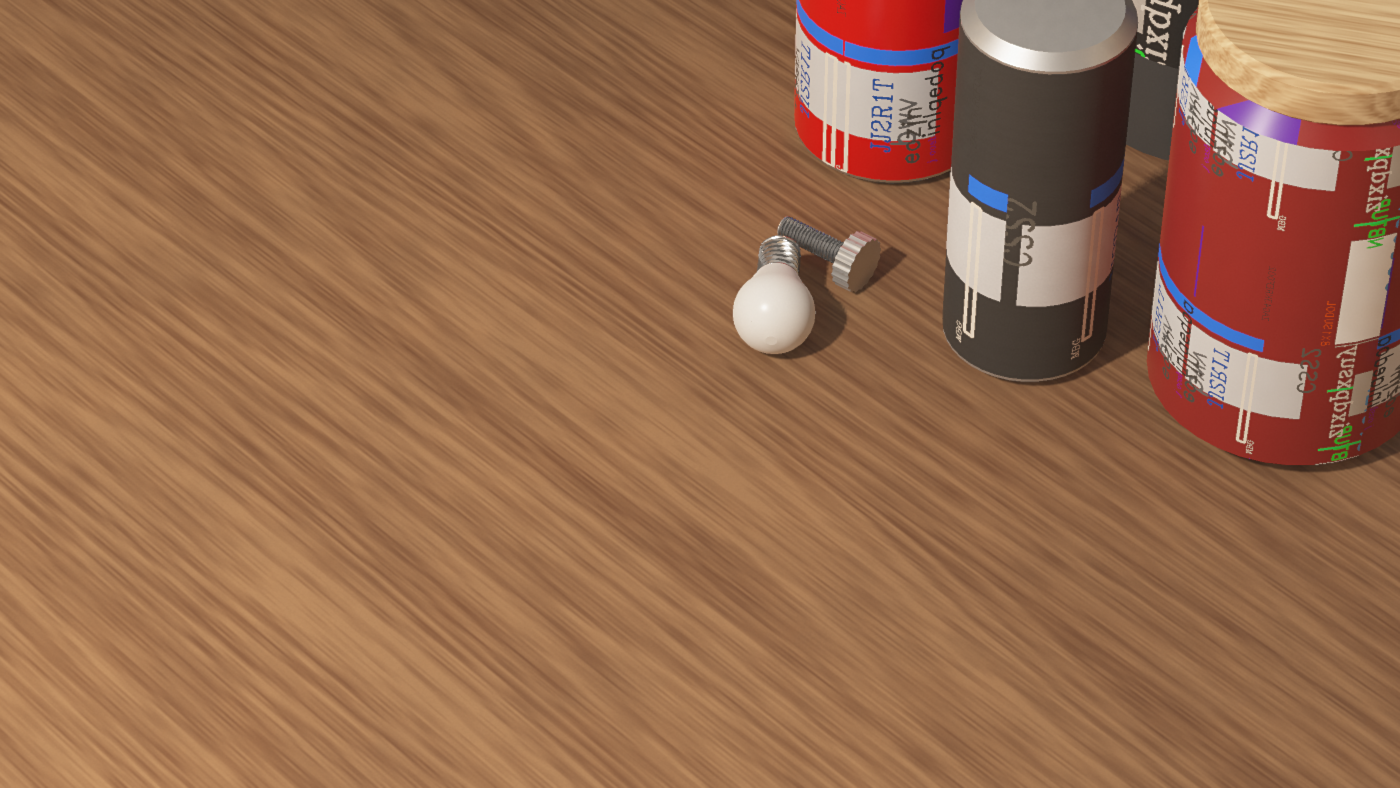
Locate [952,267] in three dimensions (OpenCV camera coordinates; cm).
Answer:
(8.0, -4.0, 114.6)

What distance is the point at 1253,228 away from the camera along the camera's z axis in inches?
42.01

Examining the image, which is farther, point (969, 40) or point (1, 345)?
point (1, 345)

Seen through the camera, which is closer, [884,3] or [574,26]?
[884,3]

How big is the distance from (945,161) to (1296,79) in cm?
21.4

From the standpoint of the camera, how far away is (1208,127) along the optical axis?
1.059 metres

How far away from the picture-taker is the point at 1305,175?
1.046m

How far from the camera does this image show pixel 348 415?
1.152 m

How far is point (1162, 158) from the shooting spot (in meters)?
1.240

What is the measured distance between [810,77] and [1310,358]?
21.3 centimetres

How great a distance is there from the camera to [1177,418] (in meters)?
1.139

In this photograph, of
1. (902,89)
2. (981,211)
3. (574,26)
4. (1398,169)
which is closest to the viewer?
(1398,169)

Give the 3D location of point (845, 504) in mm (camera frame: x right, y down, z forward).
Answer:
(45, 34, 1123)

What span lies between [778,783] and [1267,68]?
0.247 m

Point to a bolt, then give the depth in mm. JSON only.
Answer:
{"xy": [844, 256], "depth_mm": 1181}

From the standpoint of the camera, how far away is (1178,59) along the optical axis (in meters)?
1.210

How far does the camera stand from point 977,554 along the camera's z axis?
1.107 metres

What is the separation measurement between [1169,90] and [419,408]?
276 millimetres
